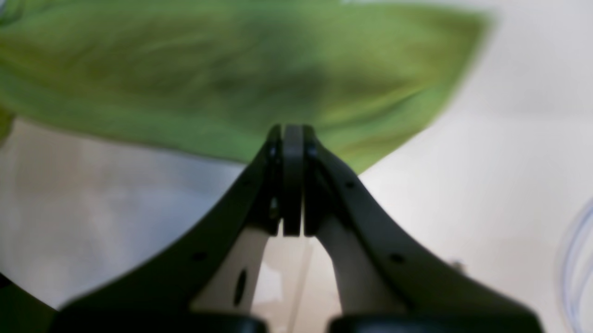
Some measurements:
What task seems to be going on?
Handling a cloth, perhaps folding it.

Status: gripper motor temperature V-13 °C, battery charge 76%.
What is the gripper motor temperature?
The gripper motor temperature is V-13 °C.

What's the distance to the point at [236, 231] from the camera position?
0.064 meters

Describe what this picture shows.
A blurry green cloth lies on a pale surface, with the dark gripper reaching in from the bottom of the view.

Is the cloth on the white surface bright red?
No, it's green.

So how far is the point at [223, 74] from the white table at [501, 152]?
0.236 meters

